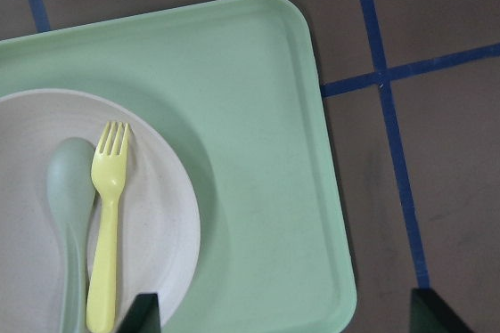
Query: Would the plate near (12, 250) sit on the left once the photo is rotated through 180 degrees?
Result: no
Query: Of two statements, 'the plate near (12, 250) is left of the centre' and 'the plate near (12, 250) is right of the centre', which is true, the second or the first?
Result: the first
